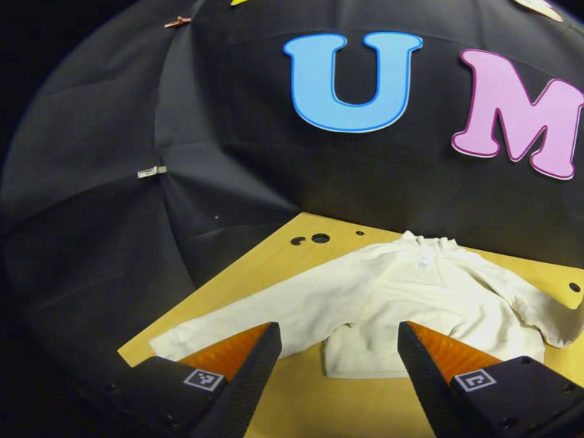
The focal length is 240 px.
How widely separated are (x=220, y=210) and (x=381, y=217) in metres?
0.552

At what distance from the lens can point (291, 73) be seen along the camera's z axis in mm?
500

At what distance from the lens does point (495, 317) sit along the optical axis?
0.296m

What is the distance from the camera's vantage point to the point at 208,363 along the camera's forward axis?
0.306 ft

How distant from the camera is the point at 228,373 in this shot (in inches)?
3.37

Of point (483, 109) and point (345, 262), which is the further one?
point (345, 262)

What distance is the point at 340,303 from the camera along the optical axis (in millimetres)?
413

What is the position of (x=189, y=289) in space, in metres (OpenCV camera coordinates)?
(-0.405, 0.294, 0.791)

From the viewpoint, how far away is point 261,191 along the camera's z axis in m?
0.806

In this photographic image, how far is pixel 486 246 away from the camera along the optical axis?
1.596 ft

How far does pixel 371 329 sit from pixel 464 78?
0.623 metres

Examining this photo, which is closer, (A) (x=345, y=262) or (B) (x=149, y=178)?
(A) (x=345, y=262)

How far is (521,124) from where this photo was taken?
27.1 centimetres

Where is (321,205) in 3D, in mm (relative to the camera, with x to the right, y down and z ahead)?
(96, -49, 740)

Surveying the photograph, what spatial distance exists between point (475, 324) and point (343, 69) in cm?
70.8

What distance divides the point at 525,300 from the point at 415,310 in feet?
0.908

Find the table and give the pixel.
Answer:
(342, 414)

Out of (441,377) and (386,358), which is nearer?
(441,377)
